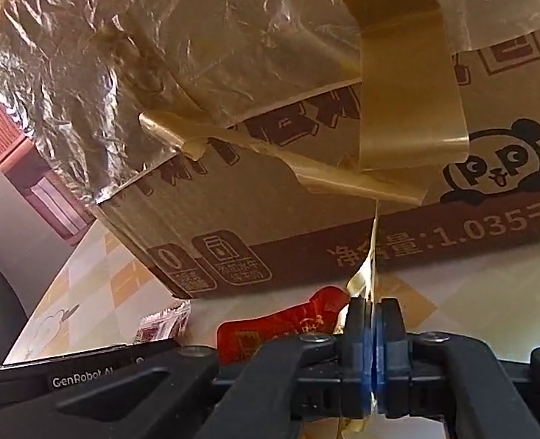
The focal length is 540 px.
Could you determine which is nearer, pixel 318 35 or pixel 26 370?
pixel 318 35

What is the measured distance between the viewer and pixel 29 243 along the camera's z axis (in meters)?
1.236

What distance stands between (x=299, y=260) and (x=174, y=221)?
72 mm

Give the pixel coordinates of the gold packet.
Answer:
[365, 274]

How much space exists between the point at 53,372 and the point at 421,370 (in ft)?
0.593

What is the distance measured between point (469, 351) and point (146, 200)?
227 mm

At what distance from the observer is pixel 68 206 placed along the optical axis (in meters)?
0.805

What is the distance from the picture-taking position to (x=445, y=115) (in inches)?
5.62

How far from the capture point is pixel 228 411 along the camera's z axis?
74mm

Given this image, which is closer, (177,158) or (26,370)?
(26,370)

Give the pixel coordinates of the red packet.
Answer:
[278,328]

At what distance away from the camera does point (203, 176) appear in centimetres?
26.0

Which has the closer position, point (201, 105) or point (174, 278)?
point (201, 105)

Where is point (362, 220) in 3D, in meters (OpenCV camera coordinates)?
(0.041, 0.001, 0.242)

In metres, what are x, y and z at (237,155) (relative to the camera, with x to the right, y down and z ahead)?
(-0.015, -0.028, 0.241)

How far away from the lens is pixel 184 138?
22.2 cm

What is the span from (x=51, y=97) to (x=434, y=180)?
0.620 feet

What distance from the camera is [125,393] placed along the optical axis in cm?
8.7

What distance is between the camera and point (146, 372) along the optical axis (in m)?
0.091
